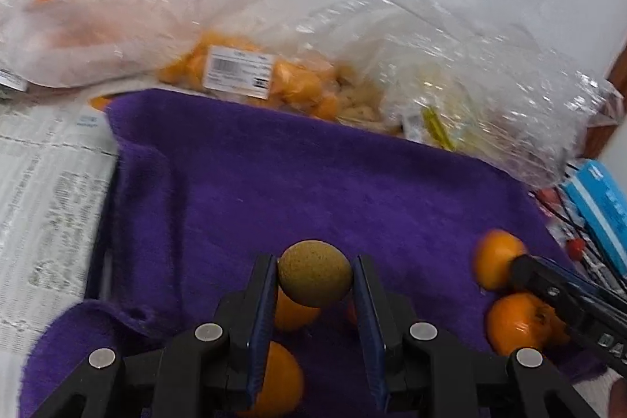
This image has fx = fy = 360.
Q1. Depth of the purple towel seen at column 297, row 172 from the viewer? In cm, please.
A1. Approximately 24.6 cm.

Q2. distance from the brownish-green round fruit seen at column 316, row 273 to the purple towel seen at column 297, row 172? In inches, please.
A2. Approximately 5.5 in.

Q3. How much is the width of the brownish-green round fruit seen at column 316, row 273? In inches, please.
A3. Approximately 1.0 in.

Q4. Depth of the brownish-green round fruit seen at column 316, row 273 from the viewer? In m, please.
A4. Approximately 0.110 m.

